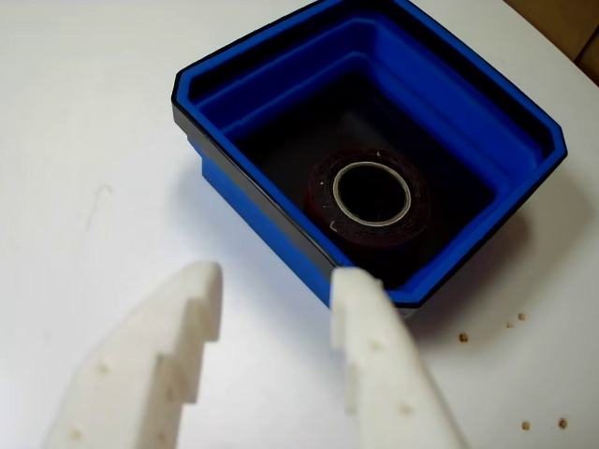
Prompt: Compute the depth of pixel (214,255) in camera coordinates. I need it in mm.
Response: Around 276 mm

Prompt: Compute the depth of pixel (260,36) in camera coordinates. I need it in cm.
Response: Around 25.4 cm

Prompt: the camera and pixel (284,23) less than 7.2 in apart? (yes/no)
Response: No

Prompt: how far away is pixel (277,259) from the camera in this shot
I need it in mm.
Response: Around 280 mm

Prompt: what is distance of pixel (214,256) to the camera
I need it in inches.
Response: Around 10.9 in

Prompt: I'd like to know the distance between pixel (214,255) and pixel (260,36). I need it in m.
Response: Around 0.255 m

